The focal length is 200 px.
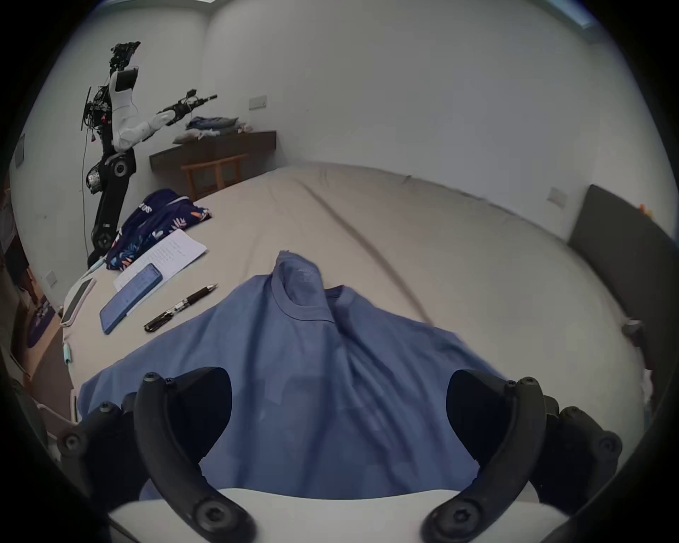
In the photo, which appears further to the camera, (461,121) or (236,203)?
(461,121)

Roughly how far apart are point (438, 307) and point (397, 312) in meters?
0.07

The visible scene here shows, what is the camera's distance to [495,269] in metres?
0.35

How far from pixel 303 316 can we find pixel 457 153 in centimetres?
123.1

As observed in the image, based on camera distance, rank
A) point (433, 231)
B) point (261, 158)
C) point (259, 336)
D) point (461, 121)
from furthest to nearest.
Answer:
point (261, 158)
point (461, 121)
point (433, 231)
point (259, 336)

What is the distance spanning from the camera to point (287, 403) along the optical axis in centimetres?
14.2

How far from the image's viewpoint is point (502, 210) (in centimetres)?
81.8

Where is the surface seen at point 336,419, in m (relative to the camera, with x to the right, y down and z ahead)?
(-0.003, 0.123, 0.140)

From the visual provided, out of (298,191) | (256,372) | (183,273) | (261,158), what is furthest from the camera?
(261,158)

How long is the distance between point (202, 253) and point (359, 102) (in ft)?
3.91

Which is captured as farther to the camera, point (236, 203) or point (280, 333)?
point (236, 203)

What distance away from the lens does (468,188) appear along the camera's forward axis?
0.98 meters

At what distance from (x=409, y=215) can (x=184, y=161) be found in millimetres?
1249

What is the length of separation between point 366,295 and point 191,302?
0.778 ft

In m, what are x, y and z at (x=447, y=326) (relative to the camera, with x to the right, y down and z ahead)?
(0.139, 0.070, 0.232)

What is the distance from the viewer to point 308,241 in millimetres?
360

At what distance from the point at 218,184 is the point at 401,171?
1.06m

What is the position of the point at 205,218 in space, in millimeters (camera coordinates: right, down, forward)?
(-326, -132, 407)

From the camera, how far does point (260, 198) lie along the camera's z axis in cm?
51.9

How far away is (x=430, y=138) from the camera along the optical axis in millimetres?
903

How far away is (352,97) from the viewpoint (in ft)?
2.93

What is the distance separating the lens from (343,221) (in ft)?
1.43
